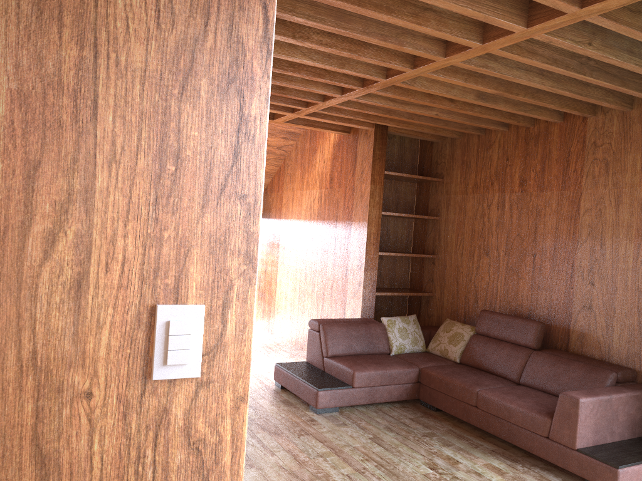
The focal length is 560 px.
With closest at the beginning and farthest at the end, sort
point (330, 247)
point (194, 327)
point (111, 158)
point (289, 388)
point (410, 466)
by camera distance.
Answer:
point (111, 158), point (194, 327), point (410, 466), point (289, 388), point (330, 247)

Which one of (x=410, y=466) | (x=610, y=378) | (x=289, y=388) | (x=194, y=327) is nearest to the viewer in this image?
(x=194, y=327)

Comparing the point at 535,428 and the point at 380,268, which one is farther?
the point at 380,268

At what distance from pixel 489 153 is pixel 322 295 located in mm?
2185

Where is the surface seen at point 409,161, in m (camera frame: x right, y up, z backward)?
(0.82, 0.85, -5.80)

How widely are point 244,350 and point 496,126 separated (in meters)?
4.20

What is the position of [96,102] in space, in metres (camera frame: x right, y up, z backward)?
(-0.36, 0.22, -0.86)

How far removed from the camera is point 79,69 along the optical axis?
2.79ft

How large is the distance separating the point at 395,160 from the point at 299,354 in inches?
89.1

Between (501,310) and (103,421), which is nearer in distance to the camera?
(103,421)

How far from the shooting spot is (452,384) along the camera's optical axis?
13.3 ft

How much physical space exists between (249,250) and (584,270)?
367cm

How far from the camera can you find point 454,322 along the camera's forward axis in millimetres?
4848

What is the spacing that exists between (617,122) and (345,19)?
7.53 feet

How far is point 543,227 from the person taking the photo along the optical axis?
4399mm

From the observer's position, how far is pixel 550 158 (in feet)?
14.4

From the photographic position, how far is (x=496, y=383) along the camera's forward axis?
13.1 ft

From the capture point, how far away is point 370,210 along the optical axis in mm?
5106

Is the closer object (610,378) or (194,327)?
(194,327)

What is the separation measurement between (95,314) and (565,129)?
4.15 meters

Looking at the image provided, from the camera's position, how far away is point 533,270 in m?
4.46

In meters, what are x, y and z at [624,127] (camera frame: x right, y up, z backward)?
(2.04, 0.81, -3.85)

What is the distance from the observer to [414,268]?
5.82 metres
